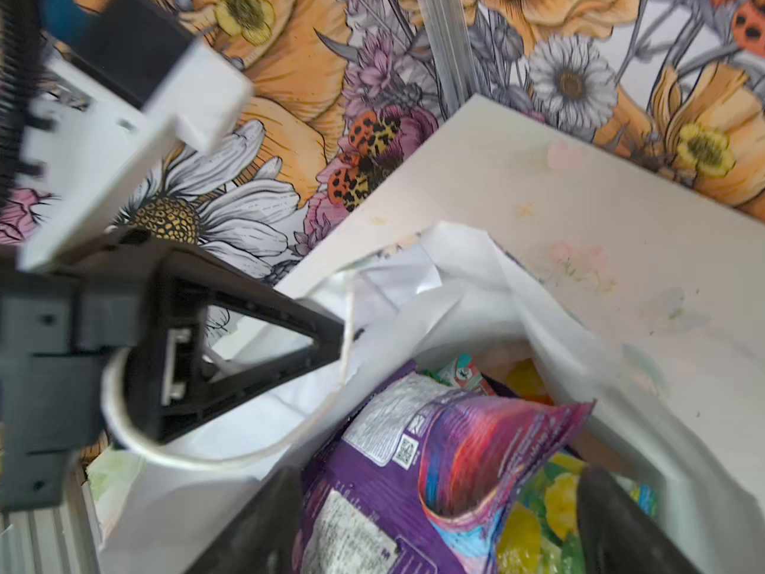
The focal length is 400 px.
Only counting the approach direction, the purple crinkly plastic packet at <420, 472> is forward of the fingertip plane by 5.6 cm.
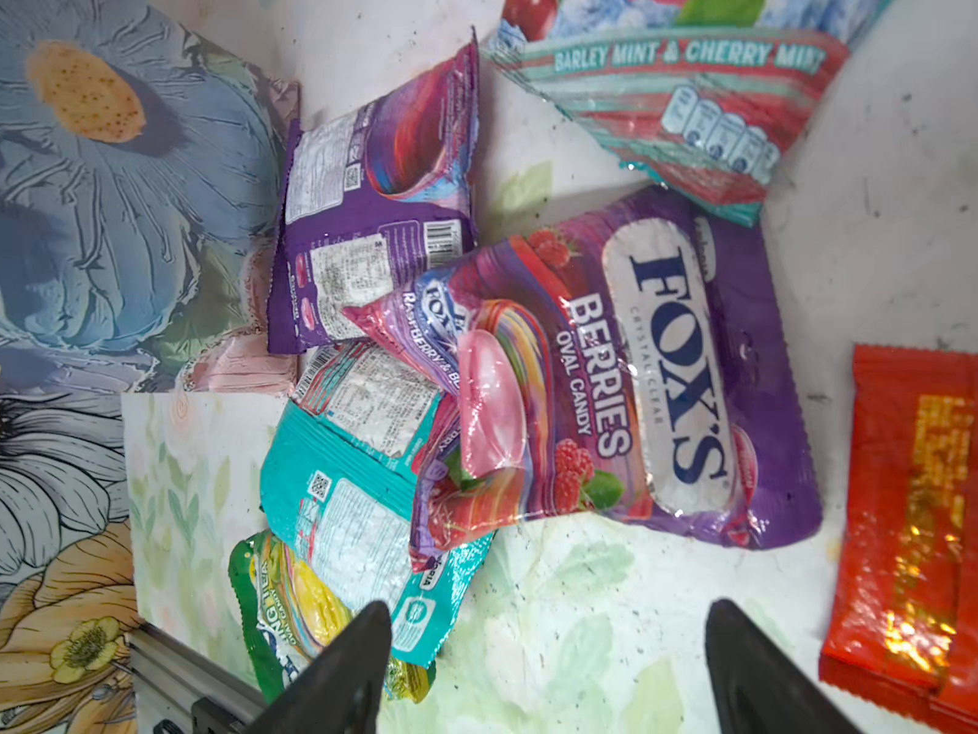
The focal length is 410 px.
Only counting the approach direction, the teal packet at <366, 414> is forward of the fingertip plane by 12.6 cm.
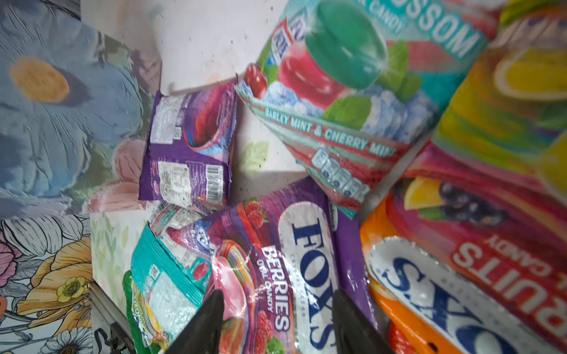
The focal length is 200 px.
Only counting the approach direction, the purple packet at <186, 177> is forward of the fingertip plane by 13.0 cm.
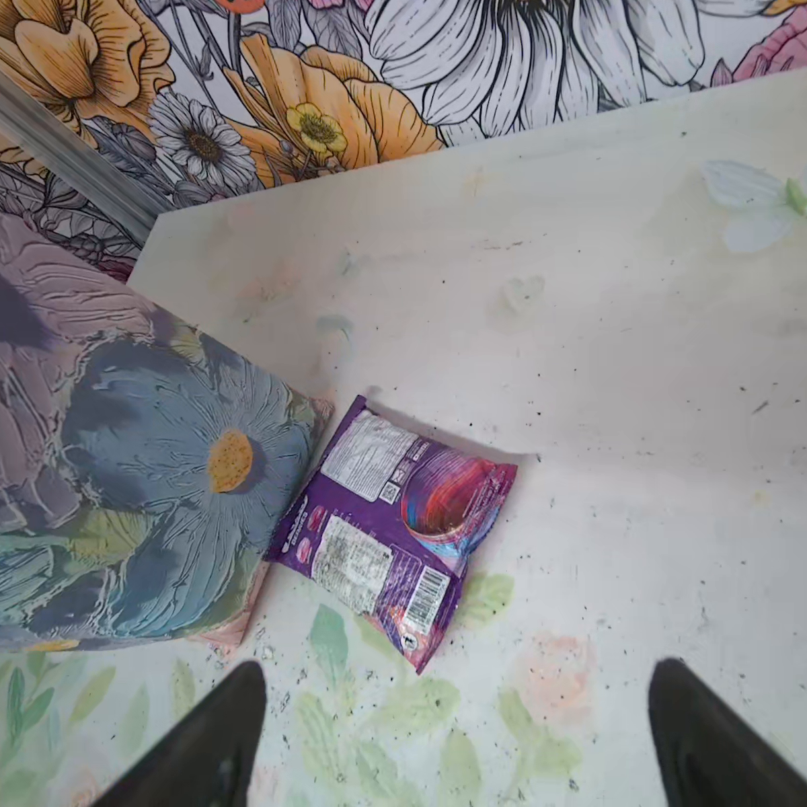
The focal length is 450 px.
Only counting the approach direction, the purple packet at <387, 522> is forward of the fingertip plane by 18.2 cm.
